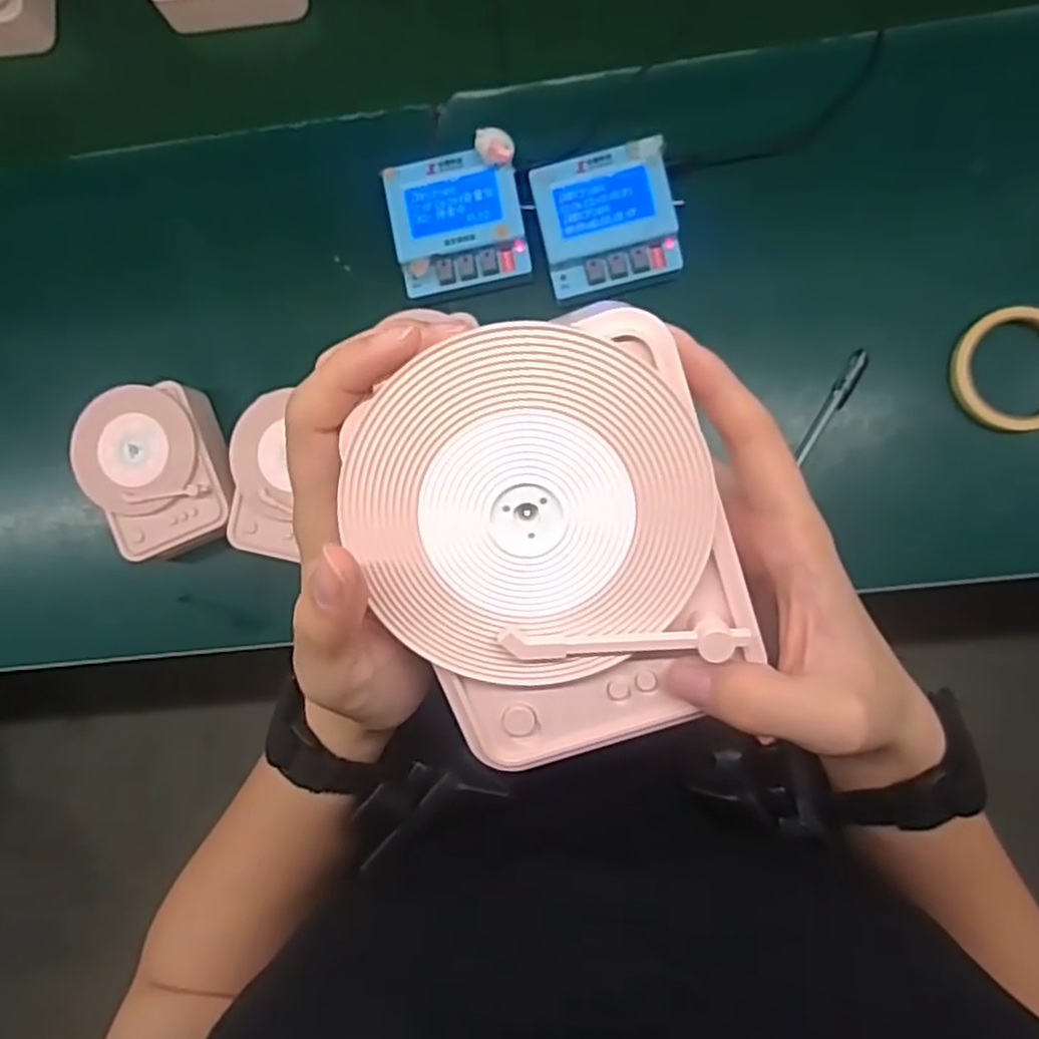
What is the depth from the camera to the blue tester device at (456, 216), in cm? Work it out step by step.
Edges: (443, 155), (472, 287)
Physical size parallel to the image plane ≈ 10.6 cm
Apparent size = √((472 − 443)² + (287 − 155)²) = 135 px
Focal length ≈ 730 px
Depth = focal length × physical size ÷ apparent size = 730 × 10.6 ÷ 135 = 57.3 cm
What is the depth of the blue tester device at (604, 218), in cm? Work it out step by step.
Edges: (594, 153), (624, 286)
Physical size parallel to the image plane ≈ 10.6 cm
Apparent size = √((624 − 594)² + (286 − 153)²) = 136 px
Depth = focal length × physical size ÷ apparent size = 730 × 10.6 ÷ 136 = 56.9 cm
